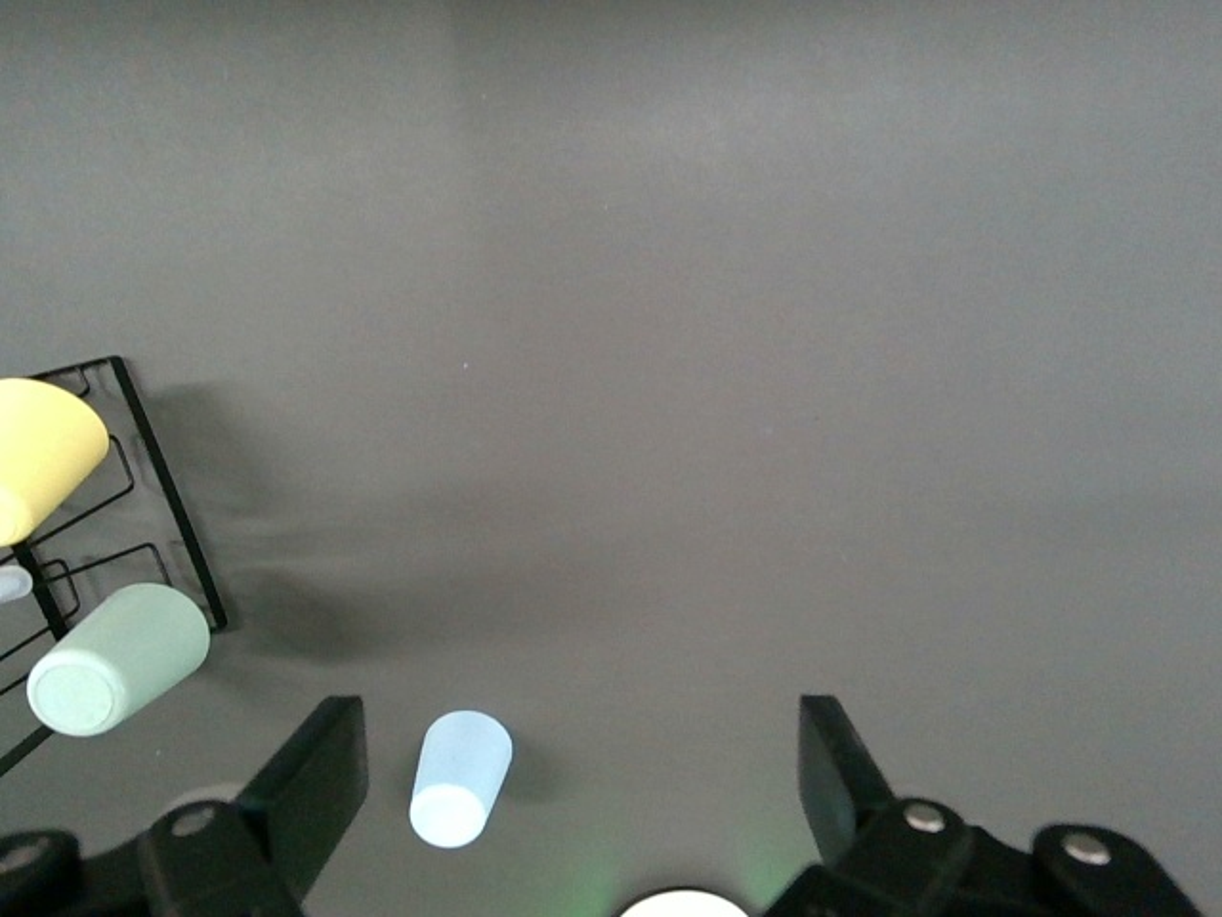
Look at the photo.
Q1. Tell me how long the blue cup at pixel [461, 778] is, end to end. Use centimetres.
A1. 10.7

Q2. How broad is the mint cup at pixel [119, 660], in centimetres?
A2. 6.6

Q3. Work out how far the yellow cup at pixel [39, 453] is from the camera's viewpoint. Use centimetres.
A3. 42.9

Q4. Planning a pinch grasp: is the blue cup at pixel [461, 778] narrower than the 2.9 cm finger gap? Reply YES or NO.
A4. NO.

